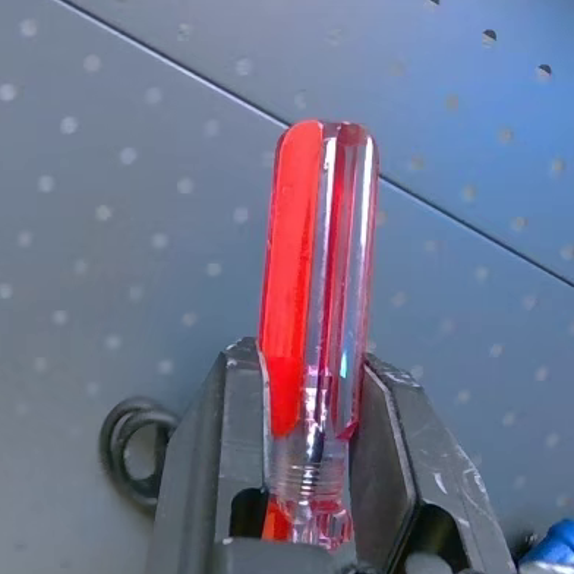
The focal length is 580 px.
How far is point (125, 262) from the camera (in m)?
0.23
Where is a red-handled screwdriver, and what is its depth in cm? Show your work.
Pixel: (315, 296)
Endpoints: (259, 327), (367, 336)
Size in pixels = sqrt((367 - 259)**2 + (336 - 327)**2) = 108 px
True size ~ 2.2 cm
Depth = focal length * true size / size in pixels = 580 * 2.2 / 108 = 11.8 cm
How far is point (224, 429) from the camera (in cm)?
8.7
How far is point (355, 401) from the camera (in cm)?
11.3
